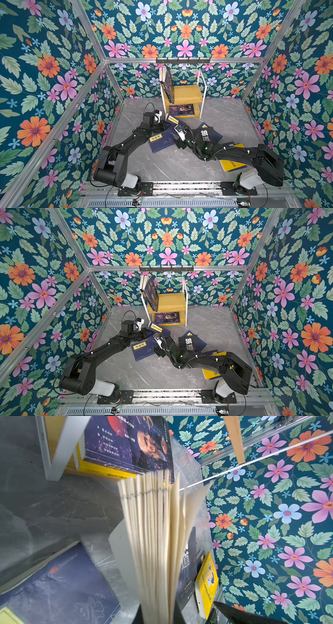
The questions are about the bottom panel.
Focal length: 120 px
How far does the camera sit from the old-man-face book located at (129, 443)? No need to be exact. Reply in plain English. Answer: Maybe 19cm.
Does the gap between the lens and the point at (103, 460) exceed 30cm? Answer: no
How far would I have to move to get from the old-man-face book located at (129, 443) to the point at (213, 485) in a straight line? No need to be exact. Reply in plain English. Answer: It's about 68cm.
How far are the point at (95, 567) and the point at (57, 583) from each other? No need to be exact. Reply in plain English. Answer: The distance is about 4cm.
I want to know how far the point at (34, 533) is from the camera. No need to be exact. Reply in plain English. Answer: Depth: 14cm.
